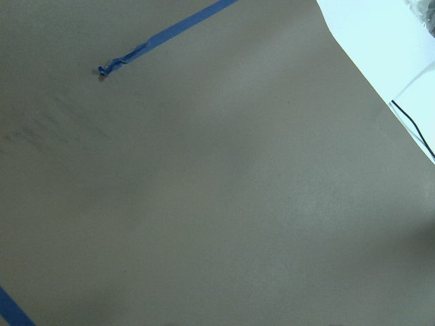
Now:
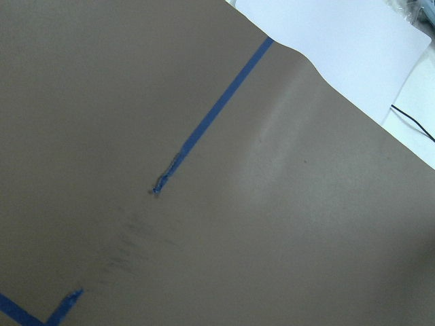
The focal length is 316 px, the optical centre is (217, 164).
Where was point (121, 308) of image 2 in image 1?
[14, 187]
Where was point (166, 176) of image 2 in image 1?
[120, 62]
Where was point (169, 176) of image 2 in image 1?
[123, 63]
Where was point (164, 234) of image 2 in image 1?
[97, 122]
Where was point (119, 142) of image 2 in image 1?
[74, 8]
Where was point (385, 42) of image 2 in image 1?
[398, 39]
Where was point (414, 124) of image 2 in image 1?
[413, 128]
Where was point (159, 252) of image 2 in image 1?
[84, 140]
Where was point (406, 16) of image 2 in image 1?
[423, 22]
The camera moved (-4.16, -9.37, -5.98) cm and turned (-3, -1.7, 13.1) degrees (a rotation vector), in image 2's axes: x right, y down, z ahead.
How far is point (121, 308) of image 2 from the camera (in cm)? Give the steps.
Match in image 1: (14, 187)
Lens distortion: small
Corrected for the turn = (14, 187) rotated by (3, 1.7, -13.1) degrees = (36, 214)
Disparity in y = 214 - 308 = -94 px
Pixels from centre = 214 - 164 = 50 px
Depth = (focal length * move down - pixels from centre * move ahead) / disparity = (316 * (-9.37) - 50 * (-5.98)) / (-94) = (-2960.92 - (-299)) / (-94) = -2661.92 / (-94) = 28.3 cm
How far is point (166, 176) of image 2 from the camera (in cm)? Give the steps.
Match in image 1: (120, 62)
Lens distortion: small
Corrected for the turn = (120, 62) rotated by (3, 1.7, -13.1) degrees = (106, 69)
Disparity in y = 69 - 176 = -107 px
Pixels from centre = 69 - 164 = -95 px
Depth = (focal length * move down - pixels from centre * move ahead) / disparity = (316 * (-9.37) - (-95) * (-5.98)) / (-107) = (-2960.92 - 568.1) / (-107) = -3529.02 / (-107) = 33.0 cm
